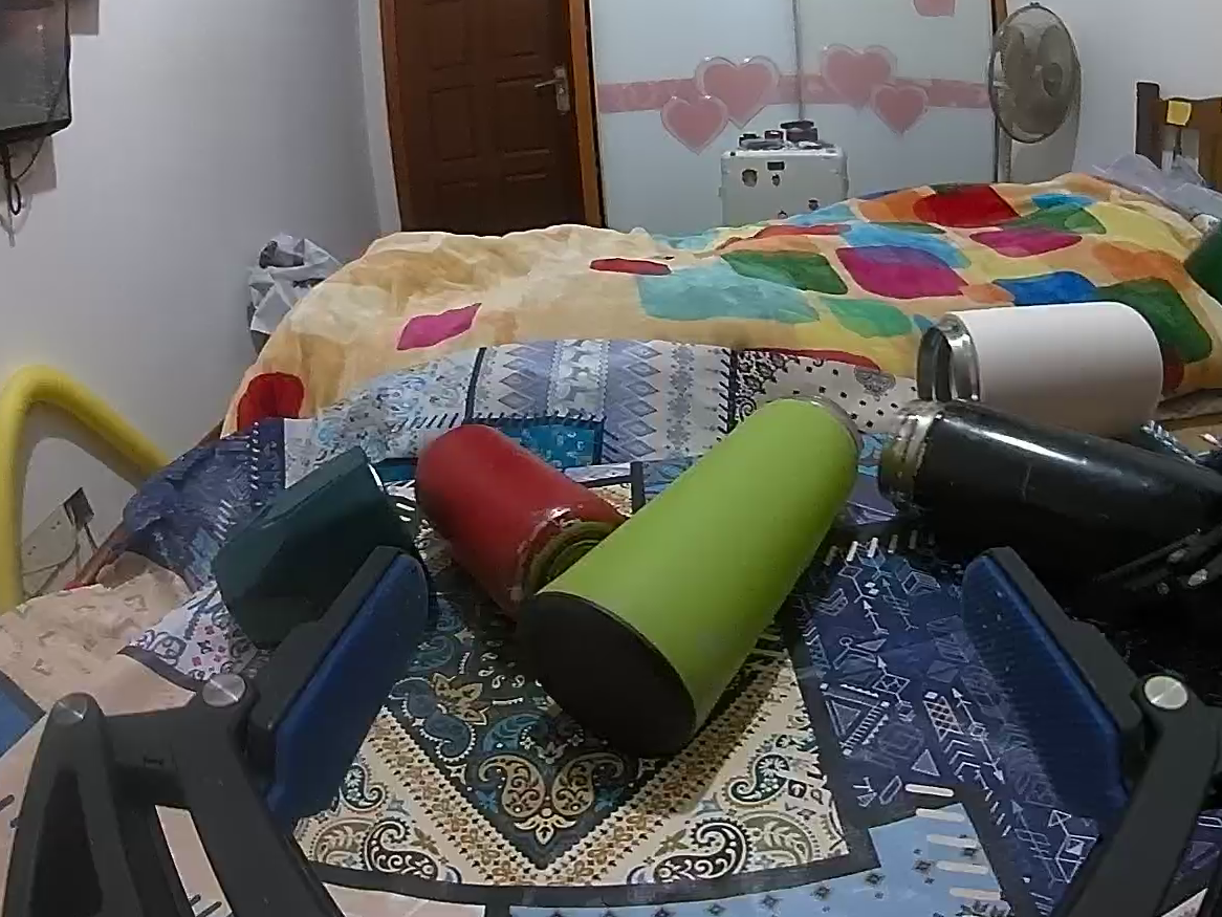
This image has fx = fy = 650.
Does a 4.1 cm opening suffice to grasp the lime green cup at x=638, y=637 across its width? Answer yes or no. no
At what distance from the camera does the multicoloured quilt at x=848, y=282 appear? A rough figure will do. Maybe 77 cm.
